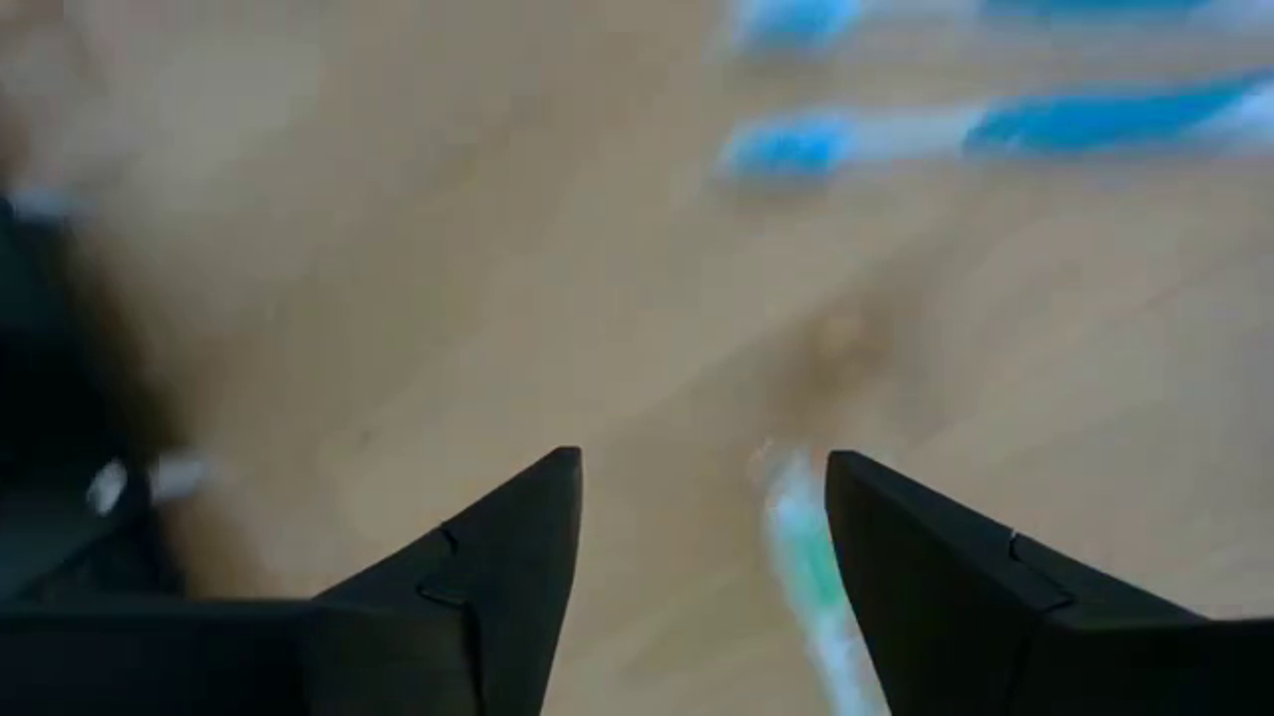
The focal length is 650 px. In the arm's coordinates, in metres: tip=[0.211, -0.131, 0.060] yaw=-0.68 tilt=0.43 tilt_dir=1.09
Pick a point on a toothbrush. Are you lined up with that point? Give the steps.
Toothbrush: at (1215, 116)
Going straight down, the gripper lands at: (704, 452)
Offset right in the picture ≈ 0.127 m
Offset up in the picture ≈ 0.083 m
Picture right, in the arm's axes = (cos(yaw), sin(yaw)) = (cos(-0.68), sin(-0.68)) = (0.778, -0.629)
Picture up, in the arm's axes = (-sin(yaw), cos(yaw)) = (0.629, 0.778)
Move = offset right × picture right + offset up × picture up = 0.127 × (0.778, -0.629) + 0.083 × (0.629, 0.778) = (0.151, -0.015) m
Target = tip + move = (0.211, -0.131) + (0.151, -0.015) = (0.362, -0.146) m
Length of the move = √(0.151² + (-0.015)²) = 0.152 m
Lined up (within 0.02 m)? 0.152 ≥ 0.02, so no
